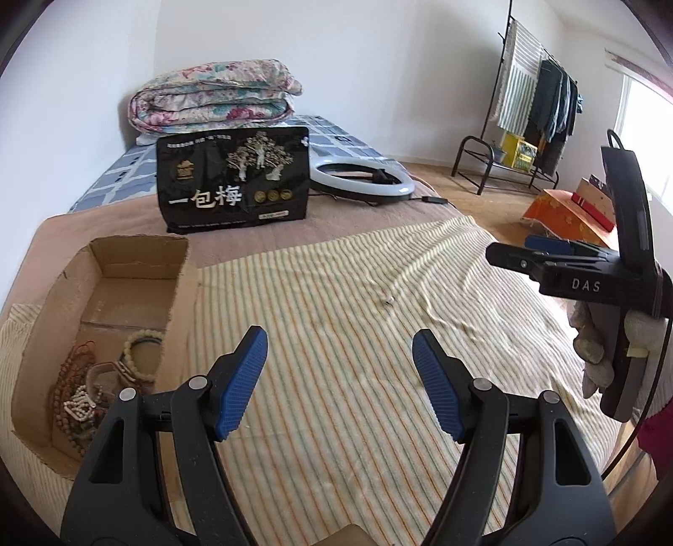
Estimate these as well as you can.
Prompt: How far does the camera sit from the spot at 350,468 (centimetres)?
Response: About 15.6 centimetres.

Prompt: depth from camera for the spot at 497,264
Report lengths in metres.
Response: 0.170 metres.

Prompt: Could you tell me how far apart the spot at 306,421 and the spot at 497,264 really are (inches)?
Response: Somewhere around 7.7 inches.

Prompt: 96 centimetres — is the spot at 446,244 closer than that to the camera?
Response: yes

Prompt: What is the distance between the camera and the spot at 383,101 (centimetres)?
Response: Maybe 150.8 centimetres.

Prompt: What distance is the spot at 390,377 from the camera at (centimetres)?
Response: Maybe 22.7 centimetres.

